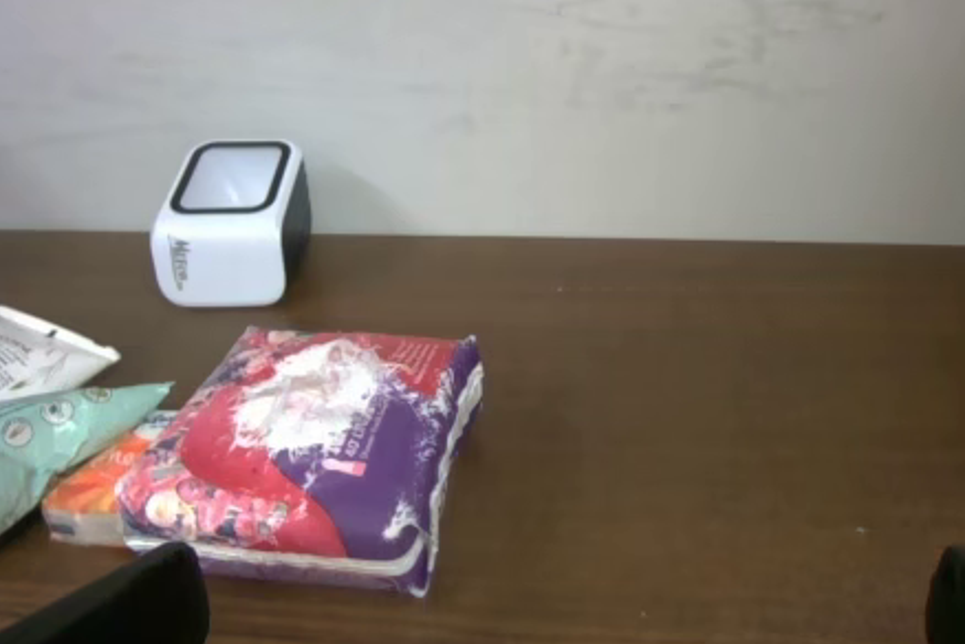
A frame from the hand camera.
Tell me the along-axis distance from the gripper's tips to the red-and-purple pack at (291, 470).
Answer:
15.4cm
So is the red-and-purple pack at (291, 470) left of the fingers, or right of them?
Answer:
Left
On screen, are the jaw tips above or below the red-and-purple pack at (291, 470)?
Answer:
Below
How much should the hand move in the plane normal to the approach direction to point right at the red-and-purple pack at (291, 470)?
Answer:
Left 10.4cm, down 9.6cm
